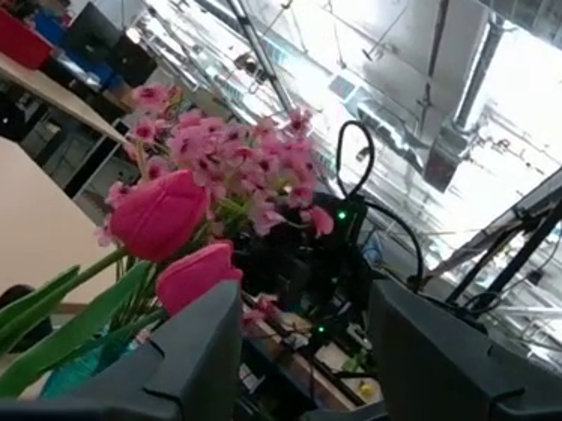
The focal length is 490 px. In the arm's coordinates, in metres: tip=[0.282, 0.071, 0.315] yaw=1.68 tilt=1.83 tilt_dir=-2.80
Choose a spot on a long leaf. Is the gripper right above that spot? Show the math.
Long leaf: pixel (21, 314)
Spot straight below the gripper: below the image
Error right in the image ≈ -0.076 m
Error up in the image ≈ 0.104 m
Image right, in the arm's axes = (cos(yaw), sin(yaw)) = (cos(1.68), sin(1.68)) = (-0.109, 0.994)
Image up, in the arm's axes = (-sin(yaw), cos(yaw)) = (-0.994, -0.109)
Move = error right × image right + error up × image up = -0.076 × (-0.109, 0.994) + 0.104 × (-0.994, -0.109) = (-0.095, -0.087) m
Target = tip + move = (0.282, 0.071) + (-0.095, -0.087) = (0.187, -0.016) m
Length of the move = √((-0.095)² + (-0.087)²) = 0.129 m
Lined up (within 0.02 m)? 0.129 ≥ 0.02, so no
